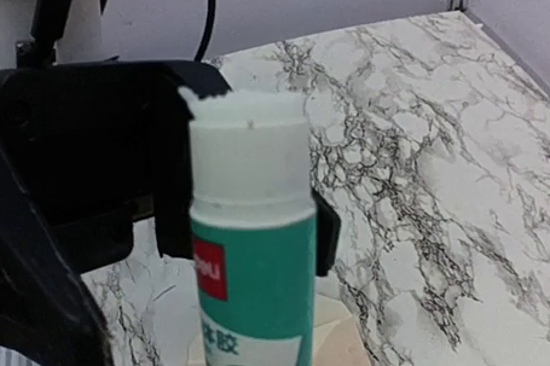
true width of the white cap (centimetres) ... 1.6
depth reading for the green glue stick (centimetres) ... 5.6
